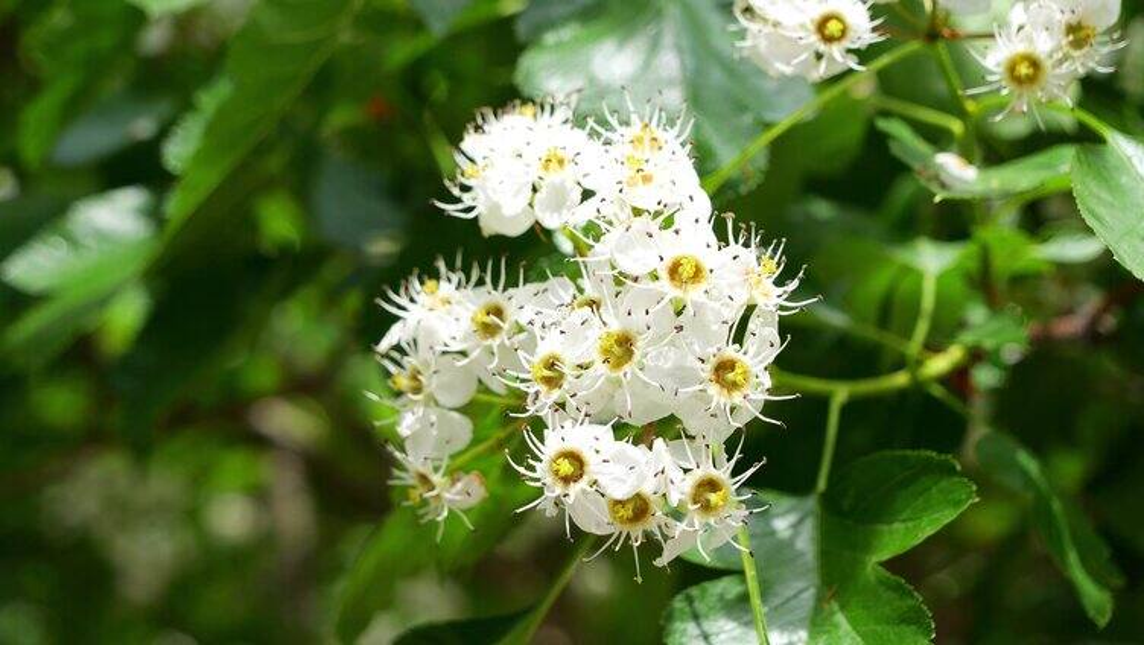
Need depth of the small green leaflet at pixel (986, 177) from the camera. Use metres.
About 0.360 metres
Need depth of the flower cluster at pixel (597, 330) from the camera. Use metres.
About 0.316 metres
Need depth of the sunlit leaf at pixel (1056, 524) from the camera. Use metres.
About 0.361 metres
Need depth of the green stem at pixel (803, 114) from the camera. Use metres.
About 0.367 metres
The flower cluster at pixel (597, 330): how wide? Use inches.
About 2.6 inches
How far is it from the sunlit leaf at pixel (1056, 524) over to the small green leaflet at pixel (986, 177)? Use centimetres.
About 5.9 centimetres
